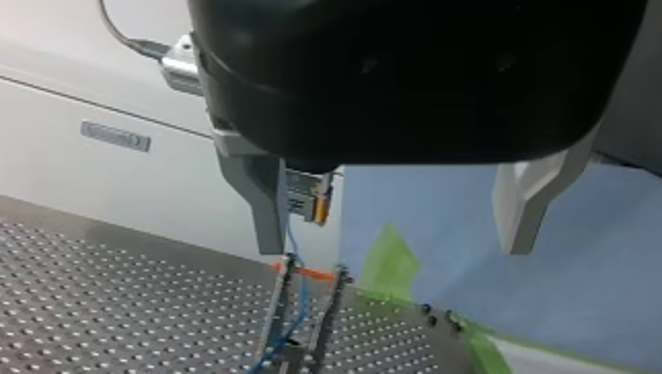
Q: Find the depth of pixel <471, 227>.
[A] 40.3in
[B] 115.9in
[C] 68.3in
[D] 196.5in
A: A
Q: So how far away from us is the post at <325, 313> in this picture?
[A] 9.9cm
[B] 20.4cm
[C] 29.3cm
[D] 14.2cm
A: C
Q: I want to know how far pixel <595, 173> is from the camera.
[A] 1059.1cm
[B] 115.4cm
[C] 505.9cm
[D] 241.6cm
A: B
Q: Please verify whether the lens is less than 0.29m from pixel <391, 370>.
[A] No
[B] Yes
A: A
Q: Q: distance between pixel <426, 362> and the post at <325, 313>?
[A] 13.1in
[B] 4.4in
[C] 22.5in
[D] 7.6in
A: A
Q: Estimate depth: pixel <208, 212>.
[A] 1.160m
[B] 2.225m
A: A
